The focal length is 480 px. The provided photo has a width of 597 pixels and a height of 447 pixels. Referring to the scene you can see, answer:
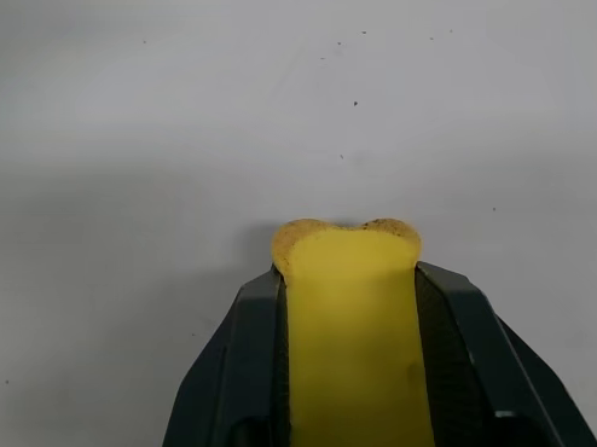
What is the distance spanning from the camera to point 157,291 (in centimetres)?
10.6

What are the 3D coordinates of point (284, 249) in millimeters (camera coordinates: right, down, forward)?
(-3, 5, 97)

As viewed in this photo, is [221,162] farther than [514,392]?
Yes

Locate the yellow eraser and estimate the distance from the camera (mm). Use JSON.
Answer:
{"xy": [352, 361], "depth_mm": 85}

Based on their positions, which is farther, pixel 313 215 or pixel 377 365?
pixel 313 215

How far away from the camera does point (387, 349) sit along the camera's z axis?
8.6cm

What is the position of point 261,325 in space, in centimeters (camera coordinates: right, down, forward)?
(-0.6, 1.6, 7.4)

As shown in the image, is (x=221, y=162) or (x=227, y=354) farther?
(x=221, y=162)

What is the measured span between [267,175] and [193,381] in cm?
6.7

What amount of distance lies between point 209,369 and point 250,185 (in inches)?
2.44

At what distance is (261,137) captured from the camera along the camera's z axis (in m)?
0.13

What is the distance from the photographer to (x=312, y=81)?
0.14m

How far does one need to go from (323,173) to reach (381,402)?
6.2 cm

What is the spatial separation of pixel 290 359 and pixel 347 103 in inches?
3.11

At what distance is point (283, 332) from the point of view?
80 mm

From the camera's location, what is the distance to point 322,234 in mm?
99

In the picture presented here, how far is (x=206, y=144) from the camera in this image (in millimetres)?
127

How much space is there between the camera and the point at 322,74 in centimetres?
14.0
